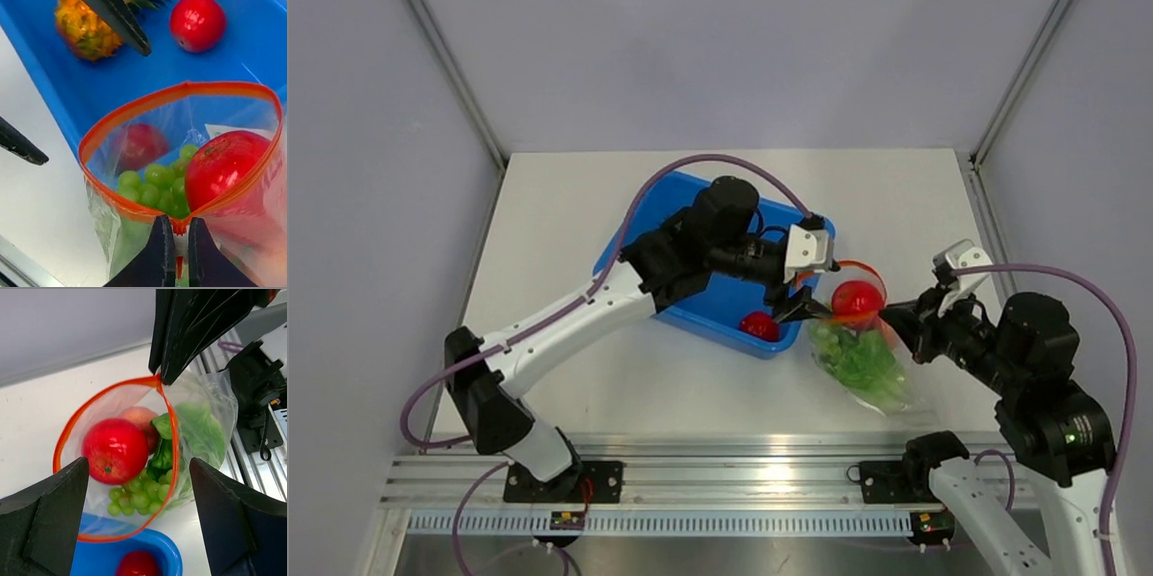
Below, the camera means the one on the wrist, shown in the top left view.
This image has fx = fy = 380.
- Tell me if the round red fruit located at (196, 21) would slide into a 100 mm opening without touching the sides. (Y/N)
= Y.
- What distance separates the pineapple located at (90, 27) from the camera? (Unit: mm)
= 503
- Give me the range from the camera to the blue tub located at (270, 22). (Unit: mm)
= 473
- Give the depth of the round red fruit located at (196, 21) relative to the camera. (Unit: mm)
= 519
